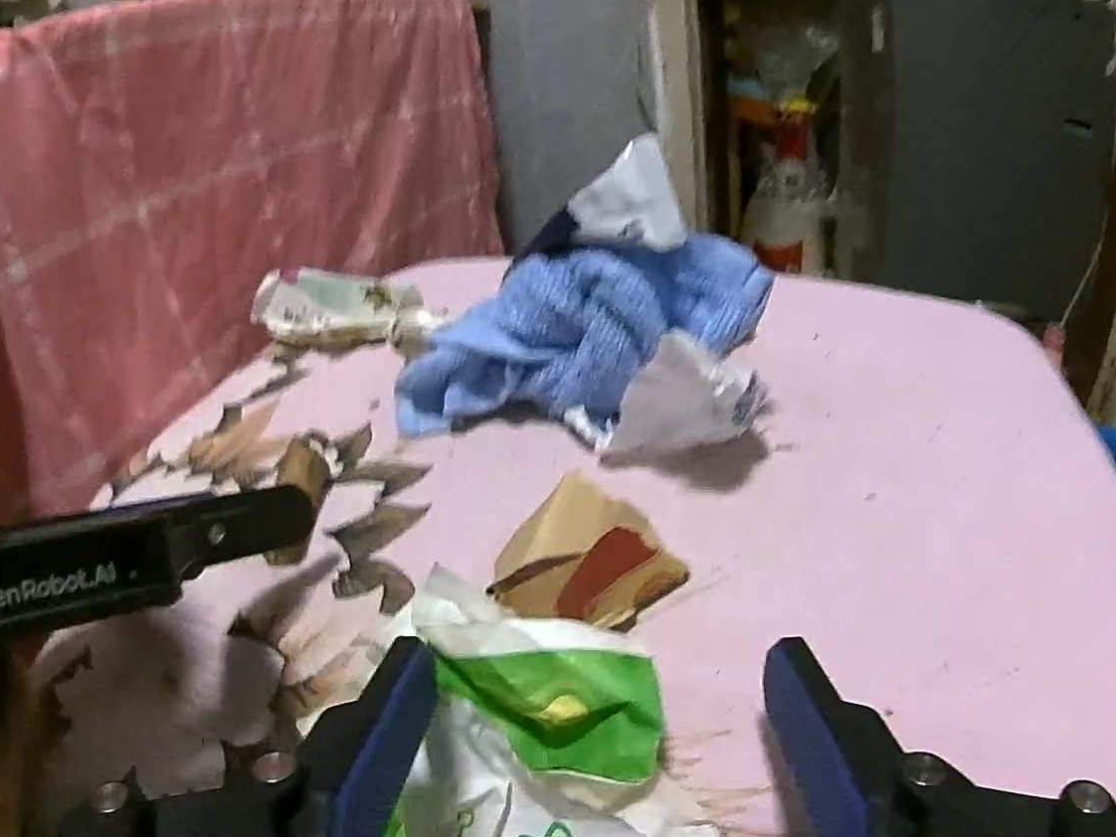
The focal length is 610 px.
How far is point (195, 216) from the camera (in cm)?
29.5
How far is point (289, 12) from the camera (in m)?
0.311
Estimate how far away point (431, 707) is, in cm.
11.3
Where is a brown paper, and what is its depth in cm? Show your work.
Position in the image: (585, 561)
Edges: (527, 519), (636, 616)
Span in the image = √((636 − 527)² + (616 − 519)²) = 146 px
Actual span ≈ 3.9 cm
Distance = focal length × actual span ÷ span in the image = 610 × 3.9 ÷ 146 = 16.3 cm
